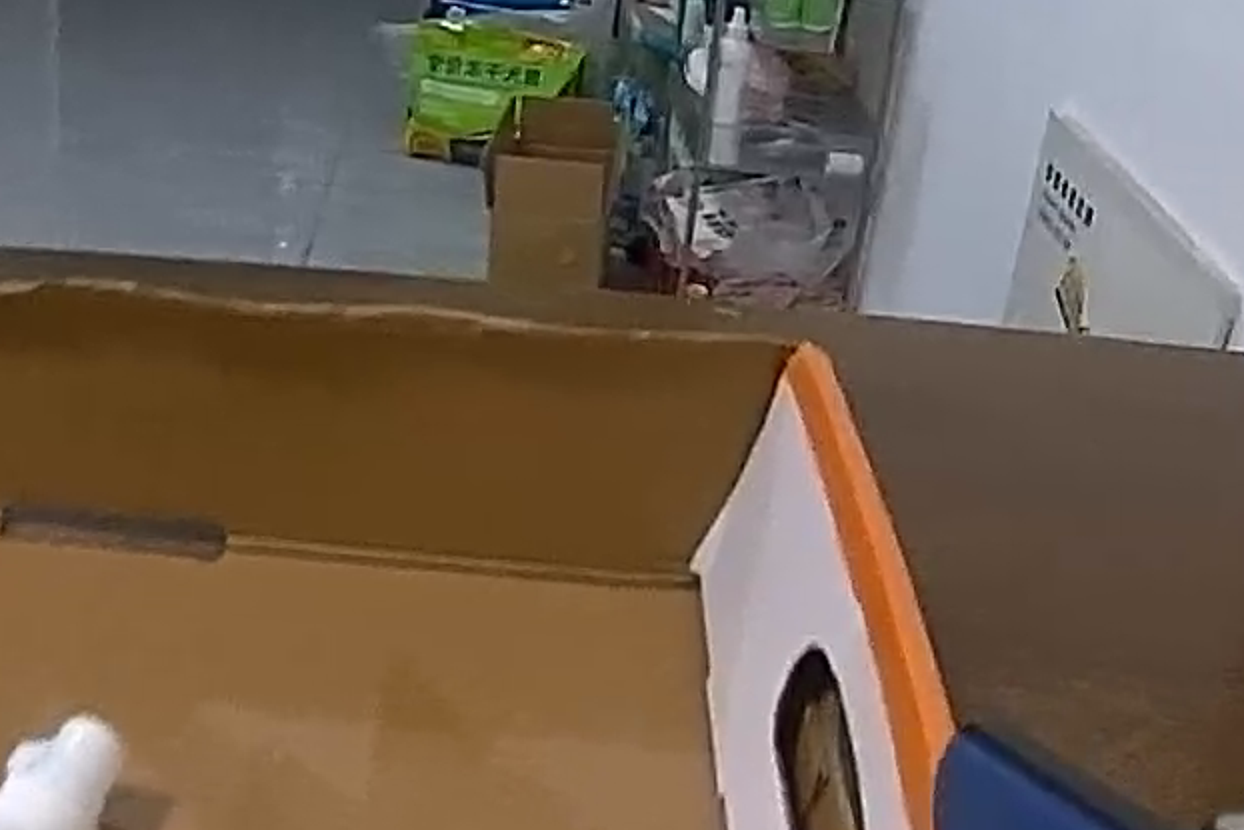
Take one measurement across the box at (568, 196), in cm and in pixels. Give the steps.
Real size ≈ 17.5 cm
Opposite edges: (489, 196), (613, 196)
Size in pixels = 613 - 489 = 124 px
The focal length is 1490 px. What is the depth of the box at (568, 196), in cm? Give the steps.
Distance = focal length · real size / size in pixels = 1490 · 17.5 / 124 = 210.3 cm
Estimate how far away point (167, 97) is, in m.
3.133
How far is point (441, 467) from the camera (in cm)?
35.9
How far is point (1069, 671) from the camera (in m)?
0.351
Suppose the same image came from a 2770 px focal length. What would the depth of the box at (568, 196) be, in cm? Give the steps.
Distance = focal length · real size / size in pixels = 2770 · 17.5 / 124 = 390.9 cm
